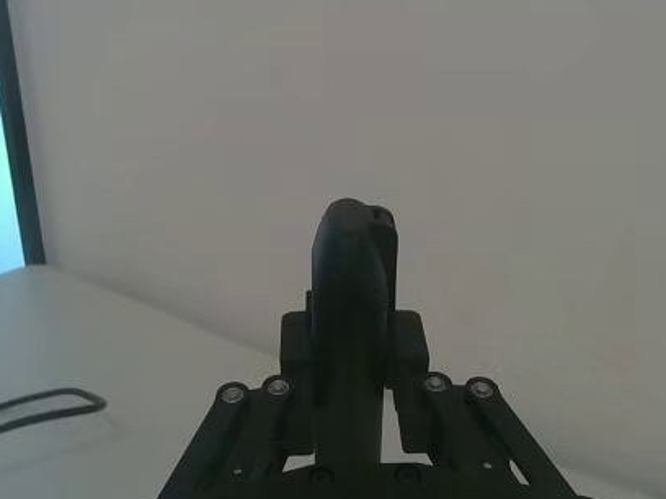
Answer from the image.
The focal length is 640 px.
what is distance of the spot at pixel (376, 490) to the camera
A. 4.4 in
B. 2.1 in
A. 4.4 in
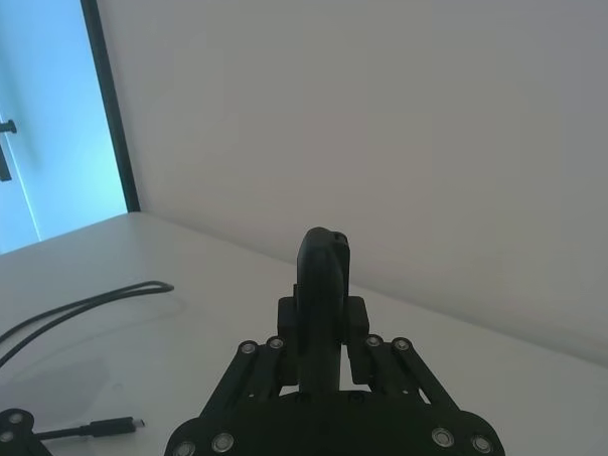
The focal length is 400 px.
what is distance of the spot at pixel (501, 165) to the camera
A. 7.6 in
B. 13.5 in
B. 13.5 in
